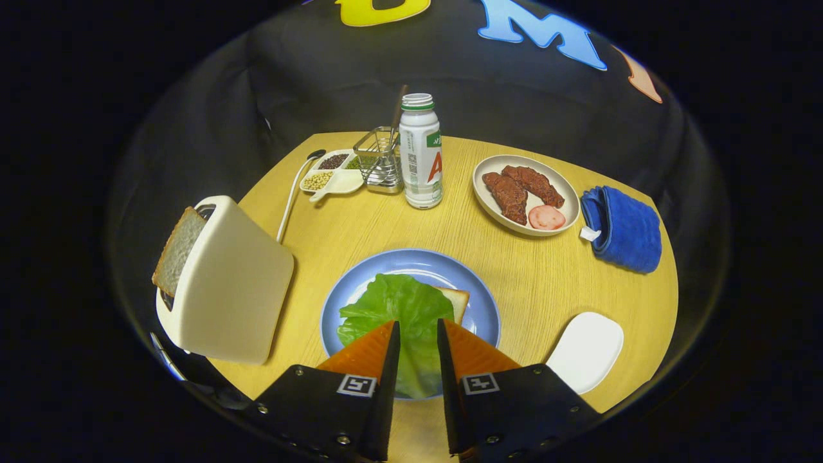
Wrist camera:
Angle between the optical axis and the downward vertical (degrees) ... 36
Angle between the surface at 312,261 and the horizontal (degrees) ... 0
